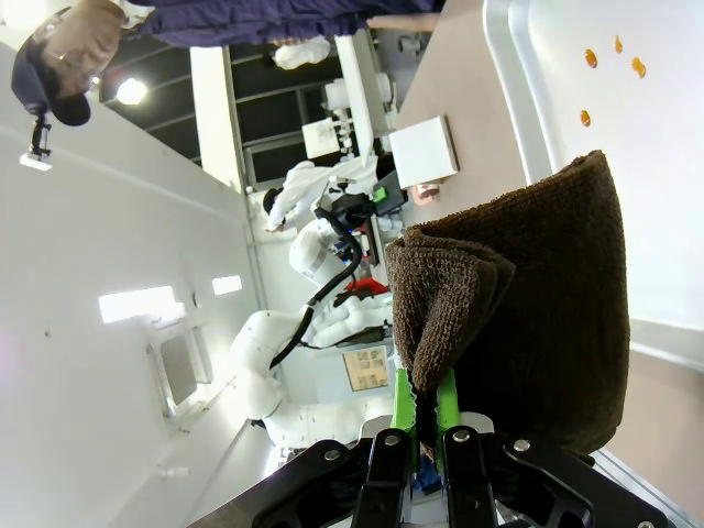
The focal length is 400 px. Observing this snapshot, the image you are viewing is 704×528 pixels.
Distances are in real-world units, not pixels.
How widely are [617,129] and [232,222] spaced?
5579 mm

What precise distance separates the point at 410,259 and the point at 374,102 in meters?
1.946

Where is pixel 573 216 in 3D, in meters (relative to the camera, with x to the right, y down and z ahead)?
(0.075, -0.020, 0.117)

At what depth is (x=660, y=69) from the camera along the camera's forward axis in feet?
0.576

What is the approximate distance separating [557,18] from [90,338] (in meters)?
2.409

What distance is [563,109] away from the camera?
310 millimetres

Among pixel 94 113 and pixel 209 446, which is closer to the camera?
pixel 94 113

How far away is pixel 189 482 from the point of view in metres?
2.556

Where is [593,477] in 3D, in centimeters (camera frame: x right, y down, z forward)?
(5.9, 4.8, 7.5)

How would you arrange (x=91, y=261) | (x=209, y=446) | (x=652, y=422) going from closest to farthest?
1. (x=652, y=422)
2. (x=91, y=261)
3. (x=209, y=446)

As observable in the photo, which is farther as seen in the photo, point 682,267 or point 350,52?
point 350,52

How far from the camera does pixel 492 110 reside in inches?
18.28

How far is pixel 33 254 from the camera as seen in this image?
156.3 centimetres

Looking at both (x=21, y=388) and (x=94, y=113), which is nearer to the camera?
(x=21, y=388)

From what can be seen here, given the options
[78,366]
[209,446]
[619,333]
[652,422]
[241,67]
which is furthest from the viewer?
[241,67]

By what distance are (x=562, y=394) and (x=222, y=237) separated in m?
5.077

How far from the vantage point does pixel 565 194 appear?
0.378ft

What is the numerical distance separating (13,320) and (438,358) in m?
1.968

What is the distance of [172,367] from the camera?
9.364ft

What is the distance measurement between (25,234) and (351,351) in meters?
2.459

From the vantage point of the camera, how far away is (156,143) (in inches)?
131.42

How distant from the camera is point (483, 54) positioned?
0.441 metres

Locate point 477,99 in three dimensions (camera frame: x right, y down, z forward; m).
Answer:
(0.183, -0.246, 0.502)
